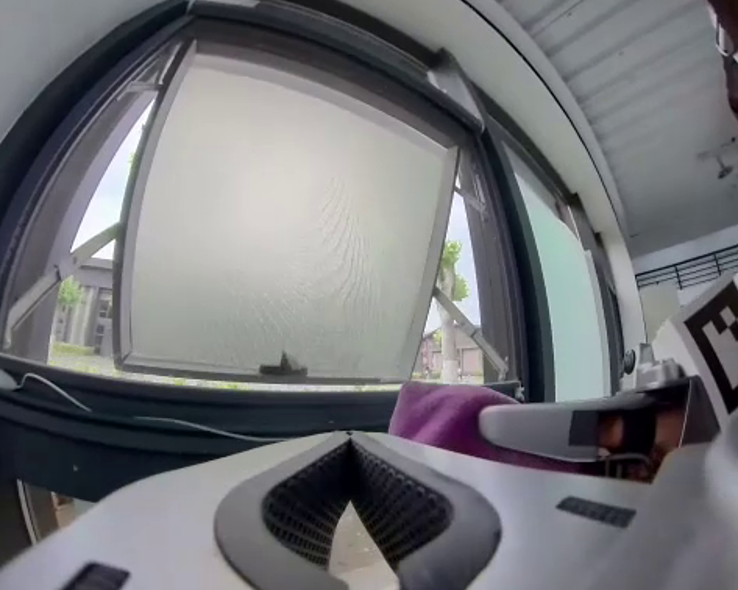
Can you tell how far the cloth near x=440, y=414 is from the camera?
approx. 154 mm
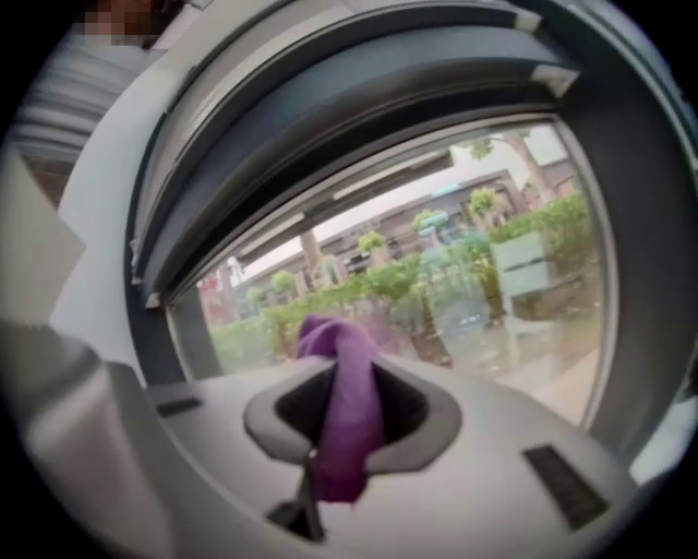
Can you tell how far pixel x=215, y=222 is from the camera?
approx. 154 mm
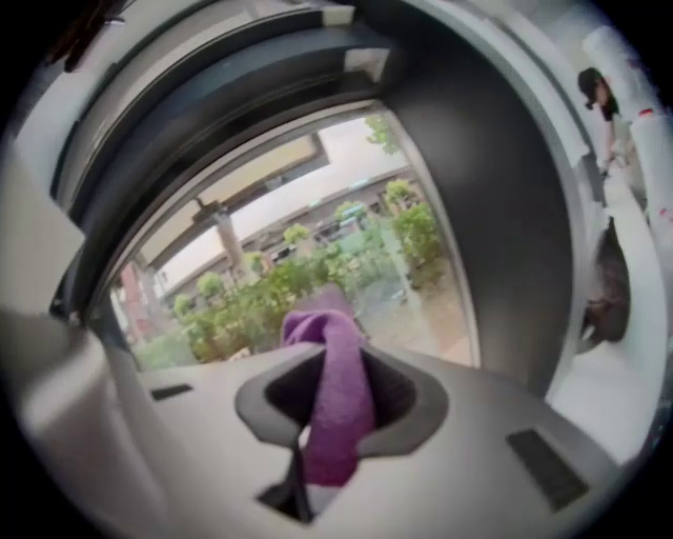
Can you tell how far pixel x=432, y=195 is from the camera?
approx. 146 mm
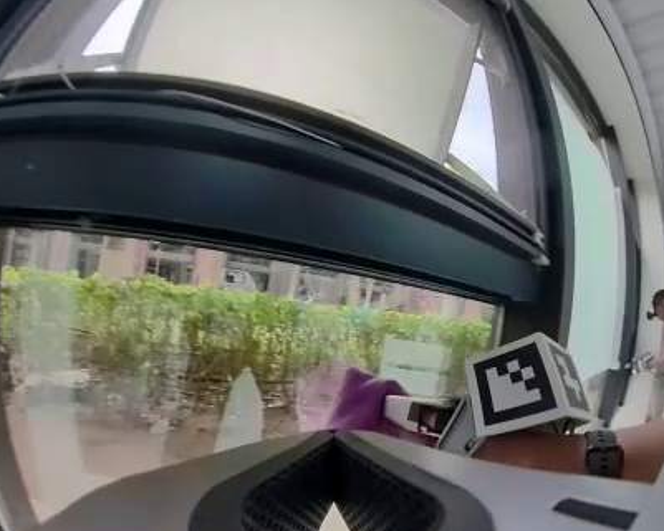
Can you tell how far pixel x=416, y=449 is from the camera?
approx. 76 mm
